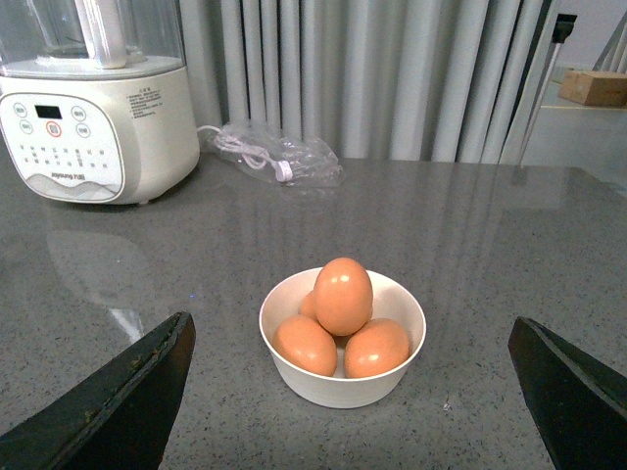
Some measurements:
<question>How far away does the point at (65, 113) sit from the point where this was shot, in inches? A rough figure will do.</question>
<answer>roughly 17 inches</answer>
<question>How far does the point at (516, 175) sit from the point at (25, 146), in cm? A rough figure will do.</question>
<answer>roughly 71 centimetres</answer>
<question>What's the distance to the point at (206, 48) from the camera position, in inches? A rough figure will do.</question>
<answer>roughly 25 inches</answer>
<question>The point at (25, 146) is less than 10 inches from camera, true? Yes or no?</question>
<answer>no</answer>
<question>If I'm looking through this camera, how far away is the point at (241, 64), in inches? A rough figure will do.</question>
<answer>roughly 25 inches</answer>
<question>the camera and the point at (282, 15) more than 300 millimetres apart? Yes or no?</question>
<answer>yes</answer>
